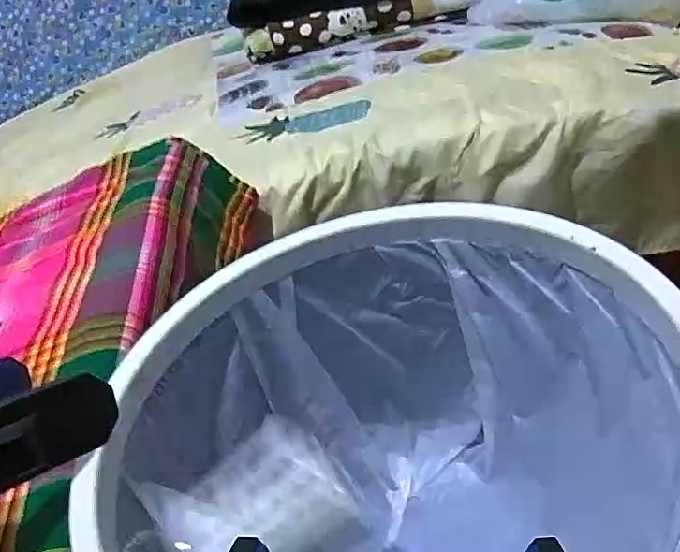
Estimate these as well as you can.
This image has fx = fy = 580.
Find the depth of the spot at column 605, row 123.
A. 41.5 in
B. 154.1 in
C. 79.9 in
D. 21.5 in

D

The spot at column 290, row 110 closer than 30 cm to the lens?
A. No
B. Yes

A

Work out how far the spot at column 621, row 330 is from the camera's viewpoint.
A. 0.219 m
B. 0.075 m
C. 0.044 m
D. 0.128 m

A

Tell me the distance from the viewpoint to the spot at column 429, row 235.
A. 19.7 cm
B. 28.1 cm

B

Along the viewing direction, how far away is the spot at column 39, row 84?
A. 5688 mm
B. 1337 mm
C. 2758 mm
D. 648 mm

B

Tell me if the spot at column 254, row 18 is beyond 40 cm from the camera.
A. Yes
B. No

A

